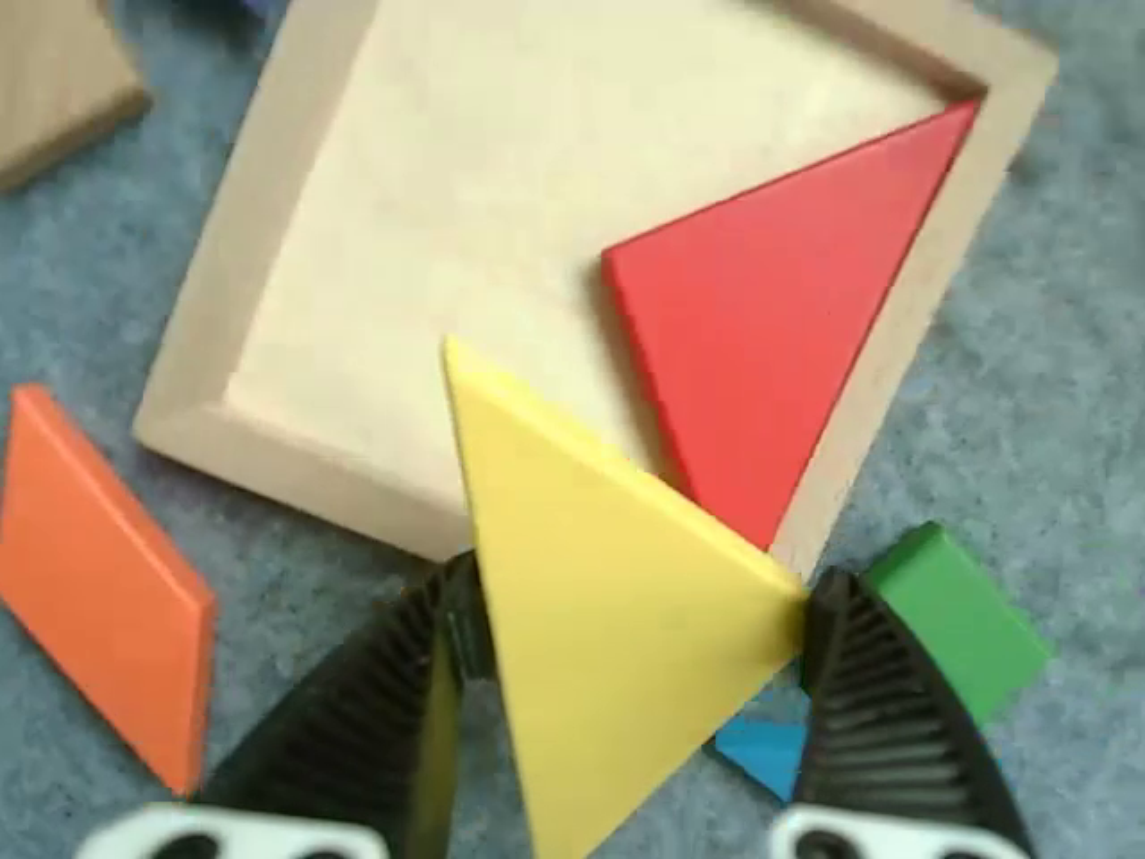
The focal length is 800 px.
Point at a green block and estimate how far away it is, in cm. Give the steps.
Position in the image: (979, 639)
Edge pixels: (902, 539), (1015, 689)
Size in the image = √((1015 − 902)² + (689 − 539)²) = 188 px
True size ≈ 3.5 cm
Depth = focal length × true size / size in the image = 800 × 3.5 / 188 = 14.9 cm
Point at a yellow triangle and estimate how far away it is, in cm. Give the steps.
Position in the image: (641, 621)
Edge pixels: (488, 604), (760, 553)
Size in the image = √((760 − 488)² + (604 − 553)²) = 277 px
True size ≈ 3.8 cm
Depth = focal length × true size / size in the image = 800 × 3.8 / 277 = 11.0 cm
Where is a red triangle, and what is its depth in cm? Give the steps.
Position in the image: (754, 296)
Edge pixels: (664, 227), (869, 325)
Size in the image = √((869 − 664)² + (325 − 227)²) = 227 px
True size ≈ 4.0 cm
Depth = focal length × true size / size in the image = 800 × 4.0 / 227 = 14.1 cm
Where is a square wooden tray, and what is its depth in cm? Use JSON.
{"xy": [442, 160], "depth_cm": 14.0}
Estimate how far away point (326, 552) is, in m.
0.151
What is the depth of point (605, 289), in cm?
14.5
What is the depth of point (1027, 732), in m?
0.163
